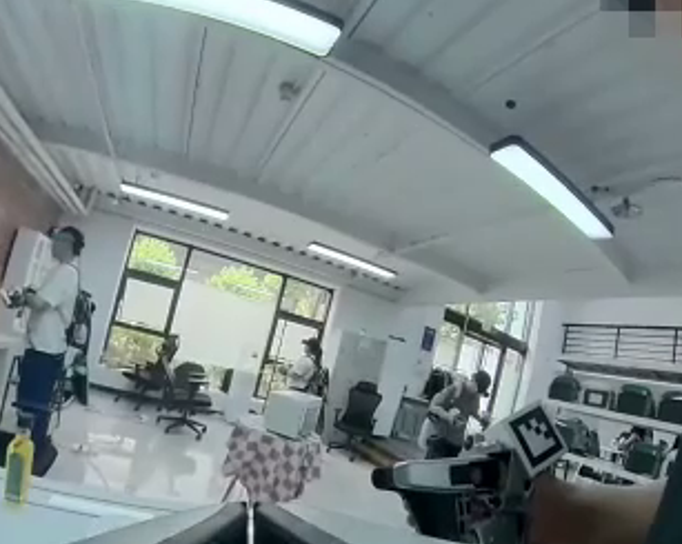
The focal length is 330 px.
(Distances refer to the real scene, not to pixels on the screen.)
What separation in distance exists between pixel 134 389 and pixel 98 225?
8.504 ft

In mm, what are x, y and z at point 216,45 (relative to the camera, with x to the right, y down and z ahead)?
(-697, -1477, 1911)

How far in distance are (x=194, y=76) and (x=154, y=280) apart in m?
3.168

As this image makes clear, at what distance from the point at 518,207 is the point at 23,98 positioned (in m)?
4.648

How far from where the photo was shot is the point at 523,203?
3.023m

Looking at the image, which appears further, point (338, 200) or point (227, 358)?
point (227, 358)

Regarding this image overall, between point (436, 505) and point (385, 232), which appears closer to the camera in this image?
point (436, 505)

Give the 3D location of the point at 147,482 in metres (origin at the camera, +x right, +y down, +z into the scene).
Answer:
(-1.481, 1.667, 2.021)

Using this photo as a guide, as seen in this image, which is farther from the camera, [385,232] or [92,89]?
[385,232]

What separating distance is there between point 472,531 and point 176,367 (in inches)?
182.08

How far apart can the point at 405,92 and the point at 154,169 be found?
252.2 cm

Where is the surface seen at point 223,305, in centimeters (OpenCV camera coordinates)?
(-170.1, 45.8, 469.5)

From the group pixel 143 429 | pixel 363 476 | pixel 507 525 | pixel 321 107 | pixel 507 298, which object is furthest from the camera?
pixel 507 298

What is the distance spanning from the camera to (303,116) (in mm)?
2555

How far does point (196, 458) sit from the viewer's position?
285.9 centimetres

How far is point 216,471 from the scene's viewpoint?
2.711 metres

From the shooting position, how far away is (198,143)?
3.004m

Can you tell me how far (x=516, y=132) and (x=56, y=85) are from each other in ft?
11.628

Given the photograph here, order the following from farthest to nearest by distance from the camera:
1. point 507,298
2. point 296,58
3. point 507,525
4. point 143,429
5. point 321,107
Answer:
point 507,298 → point 143,429 → point 321,107 → point 296,58 → point 507,525

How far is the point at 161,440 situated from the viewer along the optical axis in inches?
117.68

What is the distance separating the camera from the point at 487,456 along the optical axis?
295 millimetres

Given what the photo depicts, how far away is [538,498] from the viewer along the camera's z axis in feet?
0.902

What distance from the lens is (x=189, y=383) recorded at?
374.4 centimetres
